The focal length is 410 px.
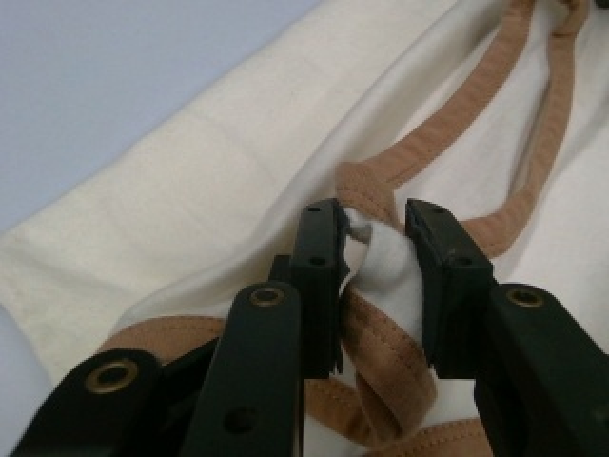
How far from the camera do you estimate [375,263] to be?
0.092 metres

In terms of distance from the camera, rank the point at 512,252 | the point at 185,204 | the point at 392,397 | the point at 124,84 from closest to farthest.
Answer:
the point at 392,397 < the point at 512,252 < the point at 185,204 < the point at 124,84

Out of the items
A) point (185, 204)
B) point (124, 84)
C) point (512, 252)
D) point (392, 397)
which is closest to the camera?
point (392, 397)

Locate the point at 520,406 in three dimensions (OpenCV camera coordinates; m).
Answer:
(0.032, 0.026, 0.058)

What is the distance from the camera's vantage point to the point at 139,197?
148mm

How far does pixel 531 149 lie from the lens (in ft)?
0.456

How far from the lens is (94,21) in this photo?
0.190 metres

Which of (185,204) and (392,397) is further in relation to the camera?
(185,204)

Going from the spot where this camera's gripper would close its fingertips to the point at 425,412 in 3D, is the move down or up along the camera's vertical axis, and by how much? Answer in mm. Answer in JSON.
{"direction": "down", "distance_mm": 32}

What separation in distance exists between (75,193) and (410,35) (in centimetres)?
15.4

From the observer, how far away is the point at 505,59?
0.154 meters

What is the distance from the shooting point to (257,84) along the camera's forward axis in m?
0.171

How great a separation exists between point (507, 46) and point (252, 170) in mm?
110

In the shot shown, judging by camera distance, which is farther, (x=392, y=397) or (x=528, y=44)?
(x=528, y=44)

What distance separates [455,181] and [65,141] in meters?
0.141

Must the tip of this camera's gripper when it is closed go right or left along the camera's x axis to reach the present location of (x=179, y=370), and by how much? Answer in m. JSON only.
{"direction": "left", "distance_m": 0.039}

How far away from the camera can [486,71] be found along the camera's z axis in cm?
15.1

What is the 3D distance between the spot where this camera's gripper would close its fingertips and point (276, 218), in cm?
3.2

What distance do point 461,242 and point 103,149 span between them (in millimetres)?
134

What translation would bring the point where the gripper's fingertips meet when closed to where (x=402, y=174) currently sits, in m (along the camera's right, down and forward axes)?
(0.011, -0.025, 0.016)

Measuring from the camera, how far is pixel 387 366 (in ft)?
0.273

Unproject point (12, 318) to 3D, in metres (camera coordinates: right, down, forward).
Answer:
(-0.086, 0.027, 0.130)

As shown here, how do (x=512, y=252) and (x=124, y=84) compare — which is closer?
(x=512, y=252)

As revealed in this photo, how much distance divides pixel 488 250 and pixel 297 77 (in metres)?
0.105

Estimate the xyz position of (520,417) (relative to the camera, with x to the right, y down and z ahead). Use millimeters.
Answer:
(32, 28, 58)

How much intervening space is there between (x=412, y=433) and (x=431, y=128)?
3.84 inches

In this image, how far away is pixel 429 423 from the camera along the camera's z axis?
0.095 meters
